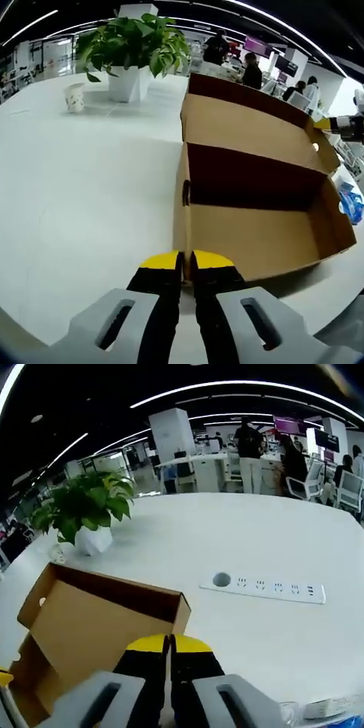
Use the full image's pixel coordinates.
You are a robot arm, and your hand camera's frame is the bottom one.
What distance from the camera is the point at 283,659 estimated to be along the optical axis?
17.2cm

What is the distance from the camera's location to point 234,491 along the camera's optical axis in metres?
2.877

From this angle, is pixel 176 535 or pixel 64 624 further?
pixel 176 535

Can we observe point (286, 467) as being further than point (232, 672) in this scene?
Yes

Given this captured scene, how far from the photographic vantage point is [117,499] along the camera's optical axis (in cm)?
45.2

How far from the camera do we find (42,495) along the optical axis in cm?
418.5

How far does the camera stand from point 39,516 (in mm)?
372

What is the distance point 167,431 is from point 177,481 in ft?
6.849

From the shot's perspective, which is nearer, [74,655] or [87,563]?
[74,655]

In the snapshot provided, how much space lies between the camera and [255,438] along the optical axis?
5.976 ft

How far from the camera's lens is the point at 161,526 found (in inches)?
23.76

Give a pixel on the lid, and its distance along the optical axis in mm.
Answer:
[89,629], 163 mm

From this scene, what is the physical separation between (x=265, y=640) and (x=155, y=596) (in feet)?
0.690

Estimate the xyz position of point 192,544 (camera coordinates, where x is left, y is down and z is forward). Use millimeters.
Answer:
(-30, -6, 474)

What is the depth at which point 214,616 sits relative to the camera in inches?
10.70

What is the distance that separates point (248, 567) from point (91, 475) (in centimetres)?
52.9

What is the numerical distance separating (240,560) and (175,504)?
494 mm

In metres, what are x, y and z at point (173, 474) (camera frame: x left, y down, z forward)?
(0.188, -1.804, 3.736)
